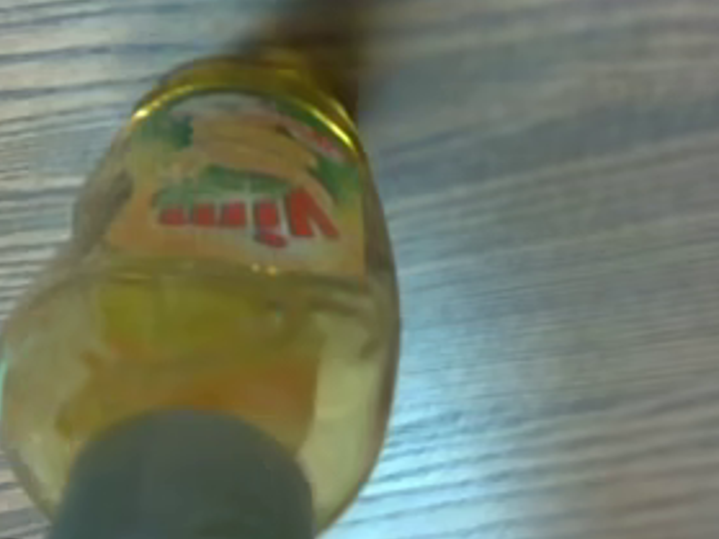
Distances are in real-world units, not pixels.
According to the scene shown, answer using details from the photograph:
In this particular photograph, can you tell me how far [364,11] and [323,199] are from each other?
88 millimetres

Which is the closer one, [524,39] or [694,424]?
[524,39]

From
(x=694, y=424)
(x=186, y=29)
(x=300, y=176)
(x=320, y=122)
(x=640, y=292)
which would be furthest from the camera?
(x=694, y=424)

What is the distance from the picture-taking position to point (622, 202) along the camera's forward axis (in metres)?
0.236

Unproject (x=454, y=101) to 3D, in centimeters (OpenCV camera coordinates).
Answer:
(2.4, -4.4, 22.2)

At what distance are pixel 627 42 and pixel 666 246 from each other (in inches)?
2.31

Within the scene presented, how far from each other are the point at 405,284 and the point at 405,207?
2.4cm

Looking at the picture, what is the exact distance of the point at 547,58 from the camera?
0.218m

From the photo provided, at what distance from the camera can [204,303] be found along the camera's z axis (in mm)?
108

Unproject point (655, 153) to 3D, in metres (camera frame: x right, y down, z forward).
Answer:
(0.077, -0.030, 0.230)

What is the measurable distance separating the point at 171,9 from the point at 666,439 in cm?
19.6

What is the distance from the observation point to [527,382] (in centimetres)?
26.1

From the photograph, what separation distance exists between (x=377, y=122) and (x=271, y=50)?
34mm

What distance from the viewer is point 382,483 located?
0.278 m

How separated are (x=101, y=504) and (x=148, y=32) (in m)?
0.159

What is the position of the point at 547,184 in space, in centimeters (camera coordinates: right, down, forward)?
(5.0, -2.3, 23.3)

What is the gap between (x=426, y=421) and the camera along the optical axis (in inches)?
10.50

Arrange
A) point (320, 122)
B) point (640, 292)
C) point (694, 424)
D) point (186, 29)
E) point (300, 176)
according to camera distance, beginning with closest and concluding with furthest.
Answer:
point (300, 176) → point (320, 122) → point (186, 29) → point (640, 292) → point (694, 424)

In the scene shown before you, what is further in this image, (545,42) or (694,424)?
(694,424)

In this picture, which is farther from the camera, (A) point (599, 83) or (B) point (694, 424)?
(B) point (694, 424)

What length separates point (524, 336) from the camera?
254mm

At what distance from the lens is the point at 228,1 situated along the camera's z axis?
21.0 centimetres

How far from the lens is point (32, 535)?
288mm
